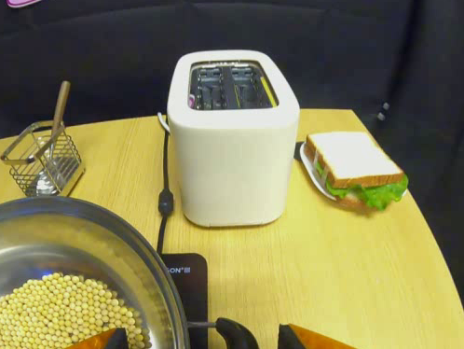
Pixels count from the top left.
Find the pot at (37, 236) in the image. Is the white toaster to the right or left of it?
Right.

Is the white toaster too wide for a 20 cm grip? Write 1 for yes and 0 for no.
0

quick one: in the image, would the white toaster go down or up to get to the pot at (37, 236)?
Down.

